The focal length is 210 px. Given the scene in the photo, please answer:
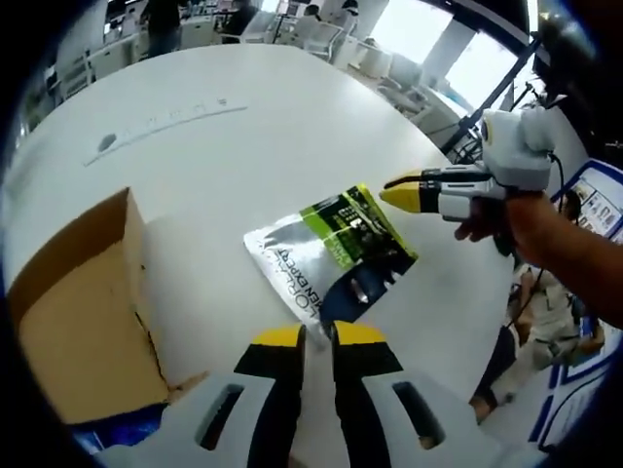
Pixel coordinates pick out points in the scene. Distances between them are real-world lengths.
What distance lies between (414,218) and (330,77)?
50.1 centimetres

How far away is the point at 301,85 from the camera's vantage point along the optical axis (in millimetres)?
389

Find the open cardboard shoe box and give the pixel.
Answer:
(83, 302)

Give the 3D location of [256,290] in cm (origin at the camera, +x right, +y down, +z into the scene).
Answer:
(-5.2, 4.8, 16.2)

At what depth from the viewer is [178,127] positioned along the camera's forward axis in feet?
0.71

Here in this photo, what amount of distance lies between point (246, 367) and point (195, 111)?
1.143ft

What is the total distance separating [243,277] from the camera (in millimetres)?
163

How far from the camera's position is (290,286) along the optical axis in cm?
17.3

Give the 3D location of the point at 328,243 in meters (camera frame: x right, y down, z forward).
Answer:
(0.009, 0.011, 0.205)

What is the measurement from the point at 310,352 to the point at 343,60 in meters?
4.19

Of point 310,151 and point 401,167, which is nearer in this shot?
point 310,151

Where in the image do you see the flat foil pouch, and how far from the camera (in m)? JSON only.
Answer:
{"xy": [330, 253], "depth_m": 0.201}

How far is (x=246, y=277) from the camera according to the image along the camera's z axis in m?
0.16

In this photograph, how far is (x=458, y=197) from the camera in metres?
0.15

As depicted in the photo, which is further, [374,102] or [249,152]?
[374,102]

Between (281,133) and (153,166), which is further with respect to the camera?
(281,133)

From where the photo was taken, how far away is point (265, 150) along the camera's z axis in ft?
0.80

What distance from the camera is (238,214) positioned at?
0.19 metres

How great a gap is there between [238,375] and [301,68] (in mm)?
675
